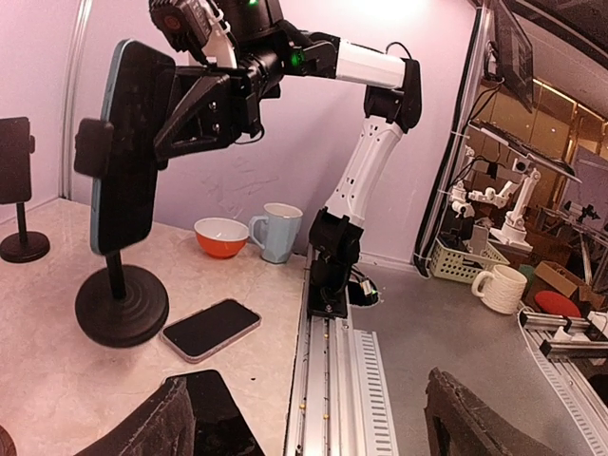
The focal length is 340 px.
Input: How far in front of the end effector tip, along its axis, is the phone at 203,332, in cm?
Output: 26.8 cm along the approach axis.
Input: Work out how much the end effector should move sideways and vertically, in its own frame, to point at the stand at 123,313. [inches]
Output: It's 7.2 in to the left and 4.8 in down in the gripper's frame.
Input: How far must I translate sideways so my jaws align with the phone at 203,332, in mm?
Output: About 141 mm to the left.
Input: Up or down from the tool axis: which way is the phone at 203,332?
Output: You'd move down.
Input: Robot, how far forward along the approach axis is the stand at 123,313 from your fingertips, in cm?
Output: The stand at 123,313: 16.7 cm.
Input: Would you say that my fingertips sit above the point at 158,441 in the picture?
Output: Yes.
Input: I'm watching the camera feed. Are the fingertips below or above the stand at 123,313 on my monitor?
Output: The fingertips appear below the stand at 123,313 in the 2D image.
